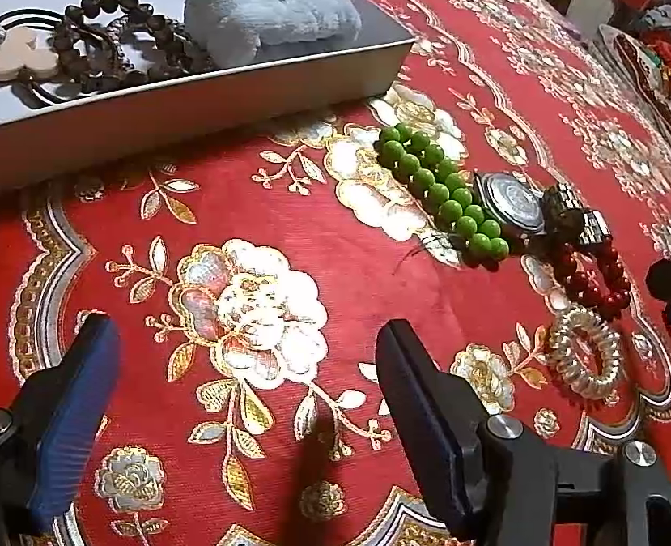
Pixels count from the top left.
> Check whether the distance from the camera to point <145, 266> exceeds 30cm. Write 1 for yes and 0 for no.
0
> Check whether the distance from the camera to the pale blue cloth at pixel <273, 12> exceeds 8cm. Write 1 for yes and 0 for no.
1
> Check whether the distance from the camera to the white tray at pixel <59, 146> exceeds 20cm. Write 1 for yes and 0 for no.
0
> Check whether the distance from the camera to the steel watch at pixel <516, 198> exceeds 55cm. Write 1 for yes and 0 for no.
0
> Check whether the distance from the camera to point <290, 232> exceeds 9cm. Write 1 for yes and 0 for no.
1
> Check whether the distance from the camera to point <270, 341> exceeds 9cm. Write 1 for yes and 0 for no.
1
